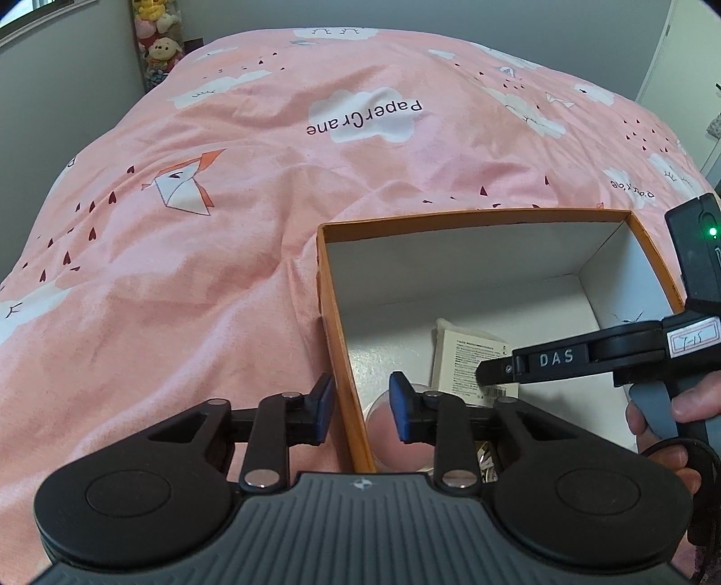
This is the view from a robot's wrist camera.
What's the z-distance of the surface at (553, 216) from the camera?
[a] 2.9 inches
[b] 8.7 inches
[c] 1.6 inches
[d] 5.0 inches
[b]
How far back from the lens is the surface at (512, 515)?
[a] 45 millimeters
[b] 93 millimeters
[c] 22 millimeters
[a]
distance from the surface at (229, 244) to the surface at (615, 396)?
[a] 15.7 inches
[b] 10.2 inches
[a]
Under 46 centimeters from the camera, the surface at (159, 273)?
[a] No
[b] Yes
[b]
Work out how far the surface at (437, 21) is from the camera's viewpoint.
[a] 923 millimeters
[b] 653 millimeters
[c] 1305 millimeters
[c]
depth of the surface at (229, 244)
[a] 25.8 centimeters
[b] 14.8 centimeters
[a]
